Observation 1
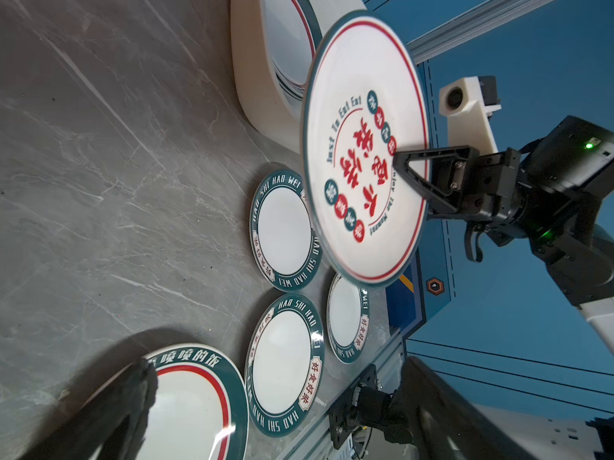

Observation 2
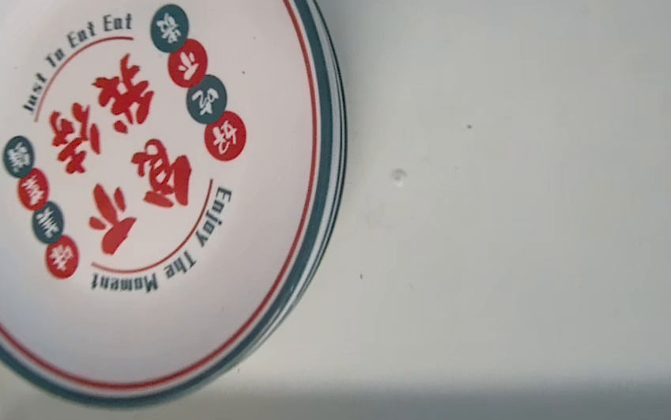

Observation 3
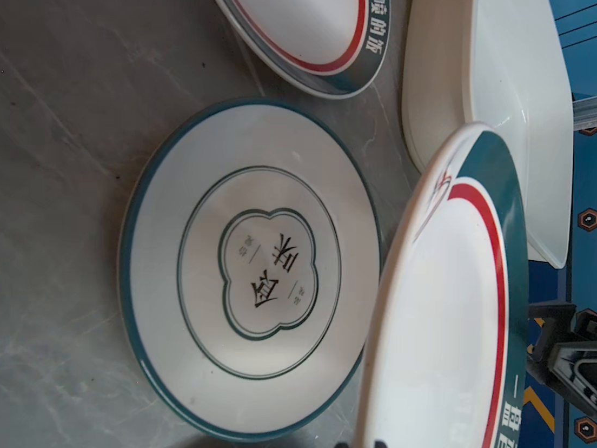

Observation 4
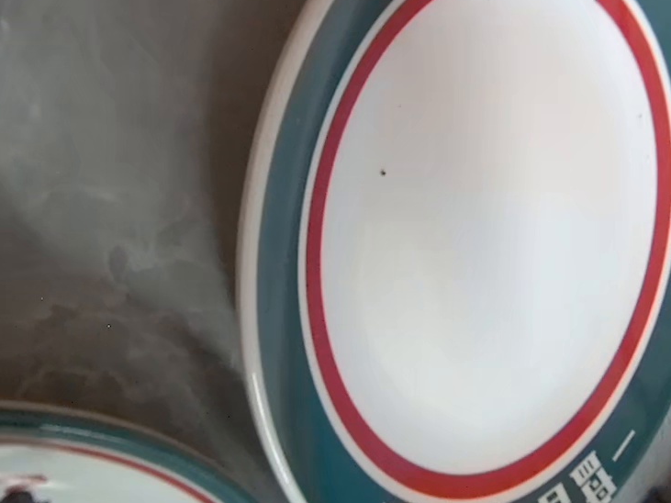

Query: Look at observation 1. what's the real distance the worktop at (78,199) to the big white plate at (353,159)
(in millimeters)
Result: approx. 236 millimetres
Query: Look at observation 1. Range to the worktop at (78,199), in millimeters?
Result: approx. 201 millimetres
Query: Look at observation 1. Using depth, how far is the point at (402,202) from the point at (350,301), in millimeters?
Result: approx. 341 millimetres
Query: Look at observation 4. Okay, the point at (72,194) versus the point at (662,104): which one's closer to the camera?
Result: the point at (72,194)
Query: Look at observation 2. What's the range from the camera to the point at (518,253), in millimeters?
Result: approx. 205 millimetres
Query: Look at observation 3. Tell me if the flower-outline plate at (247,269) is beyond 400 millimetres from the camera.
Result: no
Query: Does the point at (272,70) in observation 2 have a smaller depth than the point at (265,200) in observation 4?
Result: no
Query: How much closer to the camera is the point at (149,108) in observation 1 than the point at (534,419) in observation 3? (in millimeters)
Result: 400 millimetres
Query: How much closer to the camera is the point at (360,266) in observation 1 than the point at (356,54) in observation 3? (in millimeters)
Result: 112 millimetres
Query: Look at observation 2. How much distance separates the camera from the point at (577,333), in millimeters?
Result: approx. 203 millimetres
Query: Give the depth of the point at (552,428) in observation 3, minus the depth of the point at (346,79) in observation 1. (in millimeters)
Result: 436 millimetres
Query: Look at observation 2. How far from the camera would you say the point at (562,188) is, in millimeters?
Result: approx. 199 millimetres
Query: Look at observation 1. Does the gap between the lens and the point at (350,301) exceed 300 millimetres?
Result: yes
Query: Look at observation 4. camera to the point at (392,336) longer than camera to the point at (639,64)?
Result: no
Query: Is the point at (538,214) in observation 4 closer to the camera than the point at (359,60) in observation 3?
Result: yes
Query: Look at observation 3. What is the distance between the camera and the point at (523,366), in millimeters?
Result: approx. 194 millimetres
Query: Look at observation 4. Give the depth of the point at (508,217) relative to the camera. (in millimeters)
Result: approx. 196 millimetres
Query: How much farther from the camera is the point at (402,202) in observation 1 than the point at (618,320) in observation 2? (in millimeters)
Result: 73 millimetres
